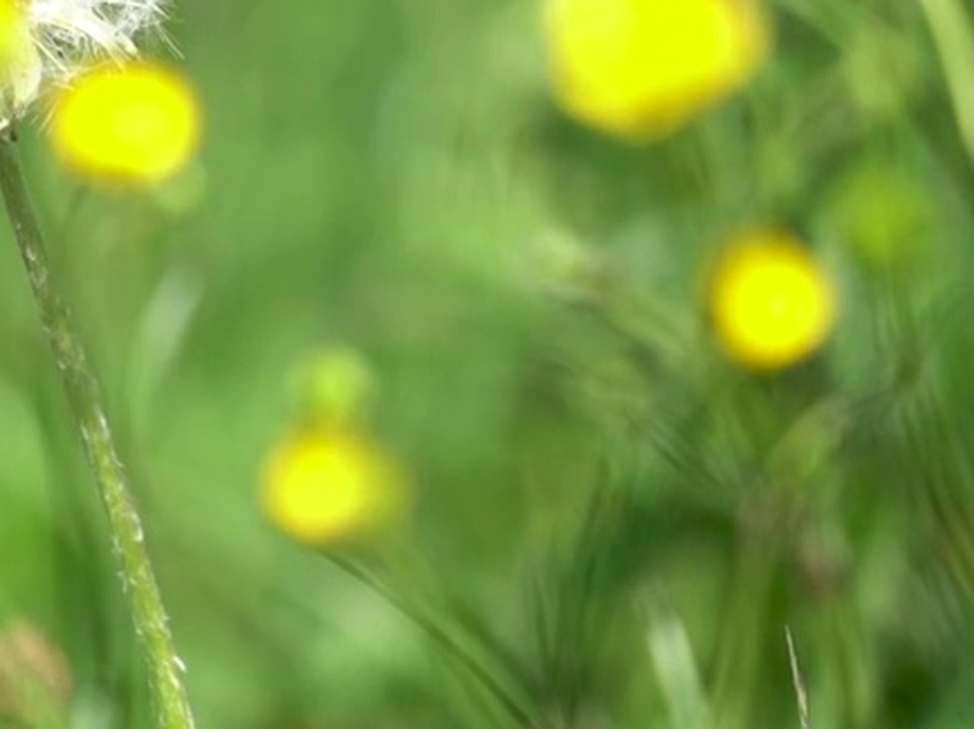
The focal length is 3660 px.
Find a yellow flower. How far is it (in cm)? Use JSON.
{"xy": [645, 41], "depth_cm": 37.9}
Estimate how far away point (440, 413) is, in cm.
47.3
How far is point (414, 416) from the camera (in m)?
0.474
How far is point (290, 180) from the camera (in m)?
0.515
